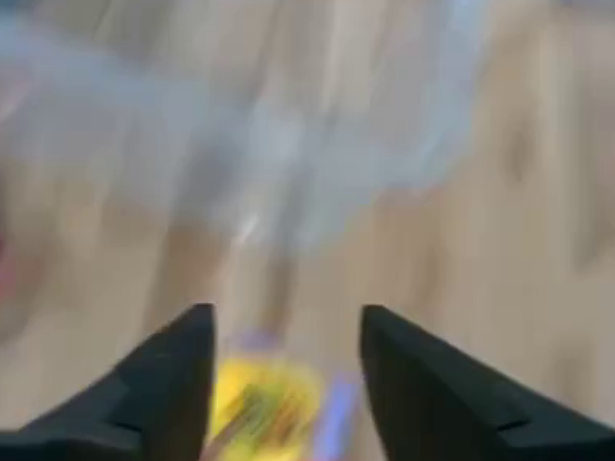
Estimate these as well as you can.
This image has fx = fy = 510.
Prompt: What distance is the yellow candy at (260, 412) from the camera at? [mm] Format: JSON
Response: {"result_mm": 292}

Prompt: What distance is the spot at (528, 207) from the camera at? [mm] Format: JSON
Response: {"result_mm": 418}

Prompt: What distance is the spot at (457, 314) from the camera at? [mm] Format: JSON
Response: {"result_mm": 361}

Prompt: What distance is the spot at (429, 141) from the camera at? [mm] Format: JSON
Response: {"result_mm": 417}

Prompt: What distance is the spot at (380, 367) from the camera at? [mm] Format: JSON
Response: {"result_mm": 91}

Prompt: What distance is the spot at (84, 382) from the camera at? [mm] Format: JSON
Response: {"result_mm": 273}

